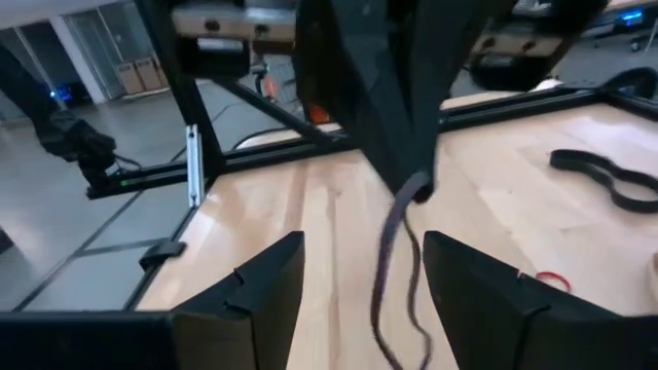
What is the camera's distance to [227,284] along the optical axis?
69 mm

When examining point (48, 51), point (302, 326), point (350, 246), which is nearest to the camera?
point (302, 326)

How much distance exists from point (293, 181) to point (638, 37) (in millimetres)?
4617

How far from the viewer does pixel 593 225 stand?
33.5 centimetres

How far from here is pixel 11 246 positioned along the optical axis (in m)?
2.392

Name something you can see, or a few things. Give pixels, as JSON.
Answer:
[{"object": "thin dark purple rubber band", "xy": [396, 267]}]

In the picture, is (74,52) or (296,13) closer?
(296,13)

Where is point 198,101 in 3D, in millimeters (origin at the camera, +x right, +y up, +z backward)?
(-231, 150, -582)

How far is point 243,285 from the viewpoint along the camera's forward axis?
2.67 inches

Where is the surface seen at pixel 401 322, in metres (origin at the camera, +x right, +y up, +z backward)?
(0.061, -0.117, -0.285)

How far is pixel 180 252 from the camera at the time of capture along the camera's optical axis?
0.439 m

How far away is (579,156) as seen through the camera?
0.425 m

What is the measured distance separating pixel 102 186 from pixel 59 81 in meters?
5.649

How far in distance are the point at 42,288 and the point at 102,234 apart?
47.3 centimetres

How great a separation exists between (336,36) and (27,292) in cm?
252.0

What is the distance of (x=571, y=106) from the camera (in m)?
0.584

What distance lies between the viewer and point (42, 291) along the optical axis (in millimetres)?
1835

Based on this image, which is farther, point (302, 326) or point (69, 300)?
point (69, 300)
